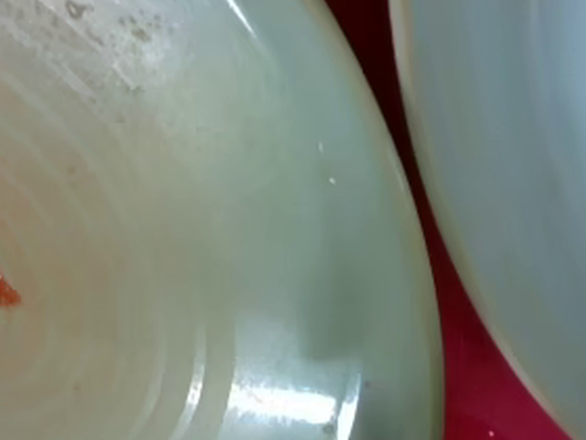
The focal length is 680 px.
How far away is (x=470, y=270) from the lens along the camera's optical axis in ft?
0.321

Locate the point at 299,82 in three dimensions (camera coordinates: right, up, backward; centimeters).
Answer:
(0.1, 1.9, -9.5)

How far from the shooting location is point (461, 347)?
112mm

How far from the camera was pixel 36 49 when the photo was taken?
10.7 cm

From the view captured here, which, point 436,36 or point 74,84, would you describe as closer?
point 436,36

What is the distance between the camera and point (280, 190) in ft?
0.335

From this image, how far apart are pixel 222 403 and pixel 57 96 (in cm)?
5.8

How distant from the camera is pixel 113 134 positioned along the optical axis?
0.356 feet

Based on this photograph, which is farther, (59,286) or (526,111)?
(59,286)

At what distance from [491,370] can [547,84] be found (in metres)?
0.050

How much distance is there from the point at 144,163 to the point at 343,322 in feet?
0.130

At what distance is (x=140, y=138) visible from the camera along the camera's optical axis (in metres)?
0.107

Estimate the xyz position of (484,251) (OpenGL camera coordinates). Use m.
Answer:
(0.028, -0.005, -0.096)

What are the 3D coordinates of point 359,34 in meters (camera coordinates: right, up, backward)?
(0.009, 0.025, -0.095)

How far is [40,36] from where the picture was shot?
4.17 inches

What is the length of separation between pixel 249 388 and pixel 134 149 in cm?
4.5

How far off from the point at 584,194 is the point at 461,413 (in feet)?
0.155

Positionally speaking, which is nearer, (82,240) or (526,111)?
(526,111)

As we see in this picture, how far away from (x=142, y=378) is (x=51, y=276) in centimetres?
2.4

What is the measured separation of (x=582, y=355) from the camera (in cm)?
10.0

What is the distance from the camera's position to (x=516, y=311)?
9.9 cm
